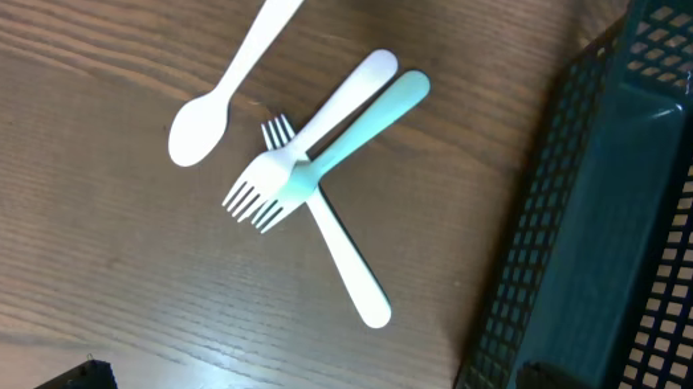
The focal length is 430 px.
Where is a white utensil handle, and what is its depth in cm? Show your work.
Position in the image: (363, 286)
Edges: (313, 194), (384, 326)
Size in pixels = √((384 − 313)² + (326 − 194)²) = 150 px
Physical size ≈ 10.6 cm
Depth = focal length × physical size ÷ size in pixels = 430 × 10.6 ÷ 150 = 30.4 cm
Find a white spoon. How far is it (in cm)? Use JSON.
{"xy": [198, 127], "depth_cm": 29.5}
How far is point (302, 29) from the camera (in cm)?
30.2
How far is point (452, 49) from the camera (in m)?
0.308
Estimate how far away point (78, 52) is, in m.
0.293
